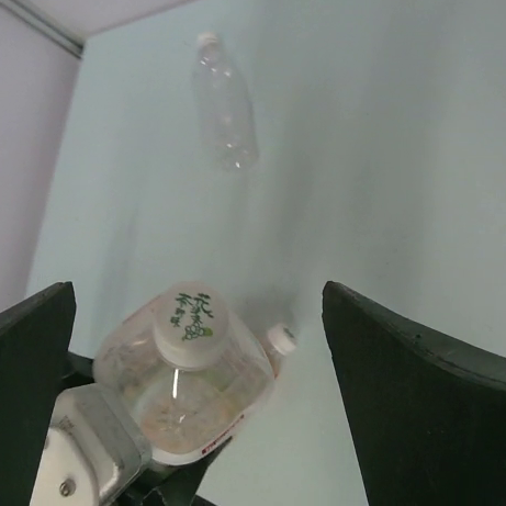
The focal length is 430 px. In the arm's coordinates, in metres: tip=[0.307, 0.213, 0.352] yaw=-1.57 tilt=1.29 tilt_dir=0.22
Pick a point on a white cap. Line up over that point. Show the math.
White cap: at (191, 316)
Where the gripper would land: (412, 354)
Gap right in the image: about -0.014 m
Gap up in the image: about -0.005 m, after correcting for the viewing angle (in raw pixels, the point is above the landing spot)
Image right, in the arm's axes = (cos(yaw), sin(yaw)) = (cos(-1.57), sin(-1.57)) = (0.001, -1.000)
Image up, in the arm's axes = (-sin(yaw), cos(yaw)) = (1.000, 0.001)
Move = gap right * image right + gap up * image up = -0.014 * (0.001, -1.000) + (-0.005) * (1.000, 0.001) = (-0.005, 0.014) m
Target = tip + move = (0.307, 0.213) + (-0.005, 0.014) = (0.302, 0.227) m
Distance to move = sqrt((-0.005)^2 + 0.014^2) = 0.015 m
Already lined up (within 0.02 m)? 0.015 < 0.02, so yes
